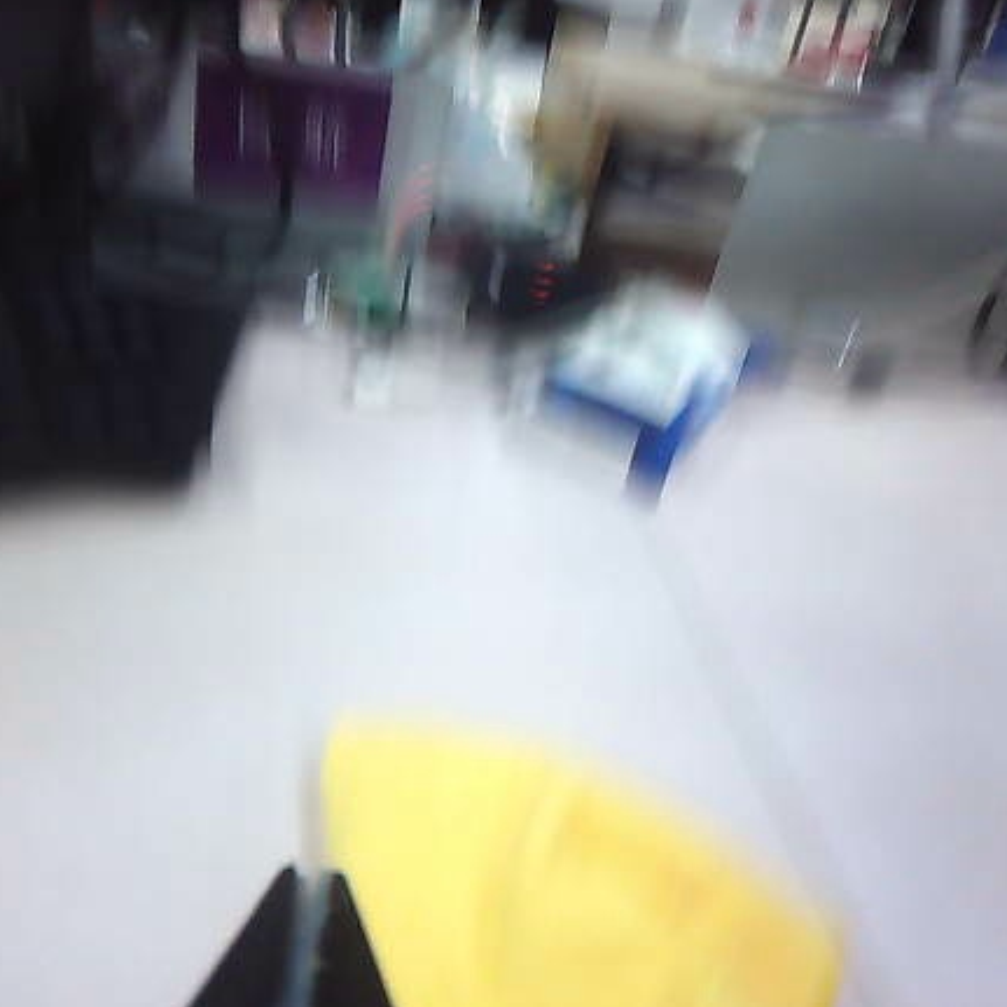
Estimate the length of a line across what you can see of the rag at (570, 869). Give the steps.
Physical size ≈ 12.6 cm
Opposite edges: (335, 869), (753, 869)
Size in pixels = 753 − 335 = 418 px
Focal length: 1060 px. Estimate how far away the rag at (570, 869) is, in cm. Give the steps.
Depth = focal length × physical size / size in pixels = 1060 × 12.6 / 418 = 32.0 cm
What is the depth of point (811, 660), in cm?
46.8
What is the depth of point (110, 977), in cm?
30.6
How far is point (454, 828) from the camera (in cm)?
31.8
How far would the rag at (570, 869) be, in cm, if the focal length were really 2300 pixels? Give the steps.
Depth = focal length × physical size / size in pixels = 2300 × 12.6 / 418 = 69.3 cm
